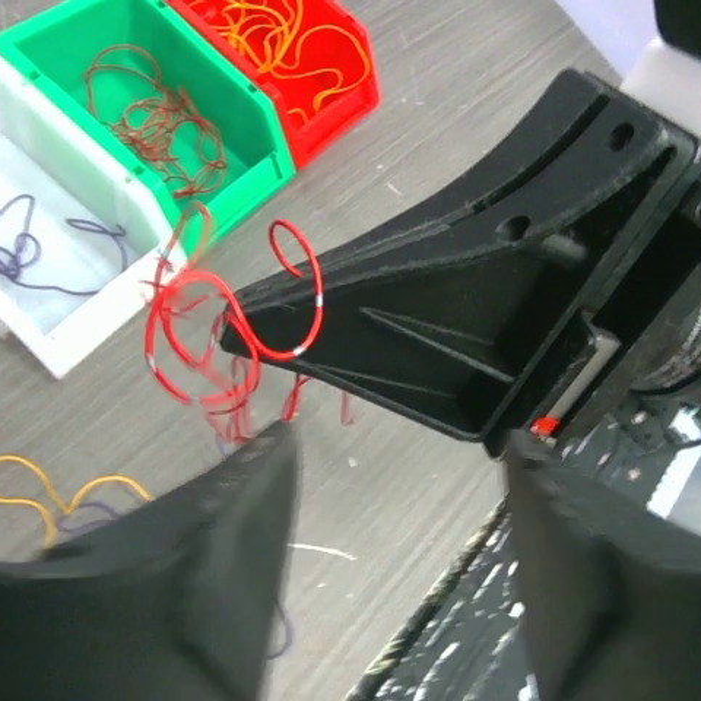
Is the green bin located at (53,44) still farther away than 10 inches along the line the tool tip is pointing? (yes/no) yes
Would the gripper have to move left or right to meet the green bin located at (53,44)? left
